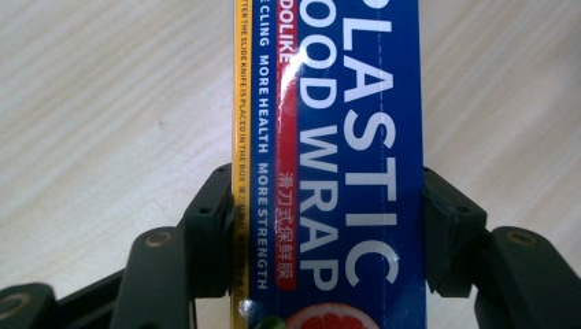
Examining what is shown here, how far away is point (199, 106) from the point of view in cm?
12.8

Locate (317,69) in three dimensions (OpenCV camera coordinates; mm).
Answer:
(8, -28, 86)

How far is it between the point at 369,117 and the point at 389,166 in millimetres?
15

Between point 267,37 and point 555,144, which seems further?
point 555,144

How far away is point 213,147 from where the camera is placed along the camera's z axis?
12.8 cm

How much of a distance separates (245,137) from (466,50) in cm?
12.5

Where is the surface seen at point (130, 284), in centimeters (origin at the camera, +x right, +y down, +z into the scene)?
(-2.9, 2.2, 5.4)

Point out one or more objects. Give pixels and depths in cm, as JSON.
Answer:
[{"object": "food wrap box", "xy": [329, 137], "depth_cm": 8.4}]

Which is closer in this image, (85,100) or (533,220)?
(85,100)

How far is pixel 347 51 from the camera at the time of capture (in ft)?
0.285

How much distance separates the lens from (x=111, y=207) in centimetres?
12.2

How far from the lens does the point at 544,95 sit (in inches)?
5.81

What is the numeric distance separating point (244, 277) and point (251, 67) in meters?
0.059

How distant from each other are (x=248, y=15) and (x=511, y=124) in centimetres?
13.6

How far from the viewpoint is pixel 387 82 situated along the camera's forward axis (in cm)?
8.7

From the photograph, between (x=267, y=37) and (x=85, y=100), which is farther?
(x=85, y=100)

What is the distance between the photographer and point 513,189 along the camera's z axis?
143mm

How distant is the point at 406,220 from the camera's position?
0.083 m
